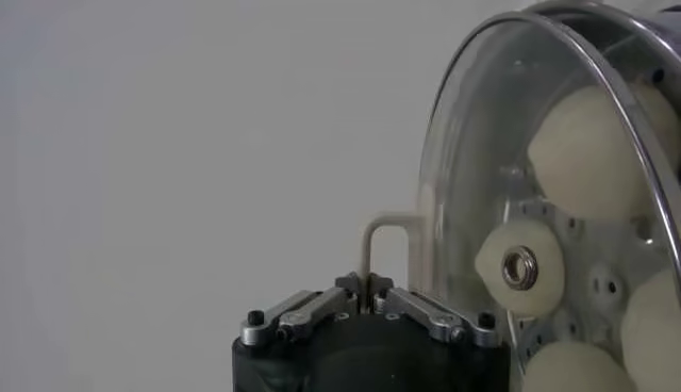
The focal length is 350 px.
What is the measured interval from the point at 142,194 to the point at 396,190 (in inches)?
14.83

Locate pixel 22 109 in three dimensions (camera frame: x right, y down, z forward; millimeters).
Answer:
(-476, -131, 516)

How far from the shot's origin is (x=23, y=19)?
51.5 cm

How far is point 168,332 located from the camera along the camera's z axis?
1.694 feet

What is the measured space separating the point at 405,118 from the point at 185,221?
35.9 centimetres

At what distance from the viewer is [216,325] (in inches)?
20.30

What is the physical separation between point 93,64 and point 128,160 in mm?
152

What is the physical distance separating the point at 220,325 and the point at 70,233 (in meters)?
0.264

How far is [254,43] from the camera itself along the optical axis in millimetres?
514

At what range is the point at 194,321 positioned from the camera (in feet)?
1.692

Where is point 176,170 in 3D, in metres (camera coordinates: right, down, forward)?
(-0.245, -0.039, 0.514)

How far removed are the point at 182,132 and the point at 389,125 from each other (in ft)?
1.006

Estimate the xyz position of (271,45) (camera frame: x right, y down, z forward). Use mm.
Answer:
(-104, -224, 515)

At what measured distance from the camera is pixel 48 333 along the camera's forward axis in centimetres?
52.2

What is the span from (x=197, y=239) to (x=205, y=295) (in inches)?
3.32

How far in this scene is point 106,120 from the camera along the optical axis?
20.29 inches

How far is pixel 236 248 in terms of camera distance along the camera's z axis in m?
0.515

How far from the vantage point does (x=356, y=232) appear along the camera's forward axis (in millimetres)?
515
